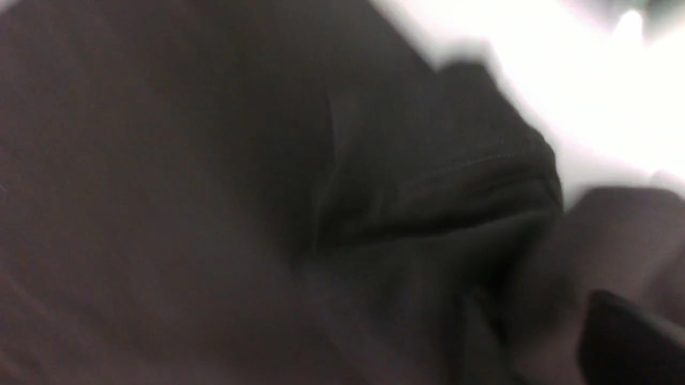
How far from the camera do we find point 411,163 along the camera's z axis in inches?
9.01

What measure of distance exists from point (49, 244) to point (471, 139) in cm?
21.7

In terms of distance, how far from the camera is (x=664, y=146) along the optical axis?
0.212 meters

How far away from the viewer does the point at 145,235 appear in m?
0.242

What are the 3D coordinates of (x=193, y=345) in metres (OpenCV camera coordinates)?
(-0.075, 0.068, 0.231)

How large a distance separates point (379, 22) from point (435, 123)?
5.9 cm

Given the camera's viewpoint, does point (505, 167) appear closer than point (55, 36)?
Yes

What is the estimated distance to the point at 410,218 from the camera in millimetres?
226

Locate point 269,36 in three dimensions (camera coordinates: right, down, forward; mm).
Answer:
(-42, -85, 249)

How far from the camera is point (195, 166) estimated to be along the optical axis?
243mm

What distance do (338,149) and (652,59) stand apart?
14.8 cm

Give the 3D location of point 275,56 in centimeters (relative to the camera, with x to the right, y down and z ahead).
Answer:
(-3.9, -7.3, 24.7)

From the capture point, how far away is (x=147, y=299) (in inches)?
9.34

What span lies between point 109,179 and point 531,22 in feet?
0.730

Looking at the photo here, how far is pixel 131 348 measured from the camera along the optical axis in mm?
235

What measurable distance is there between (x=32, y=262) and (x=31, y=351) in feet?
0.146

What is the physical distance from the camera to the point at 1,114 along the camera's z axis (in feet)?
0.878

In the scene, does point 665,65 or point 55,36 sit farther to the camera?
point 55,36

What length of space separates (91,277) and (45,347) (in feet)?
0.139

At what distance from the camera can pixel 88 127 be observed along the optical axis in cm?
25.7
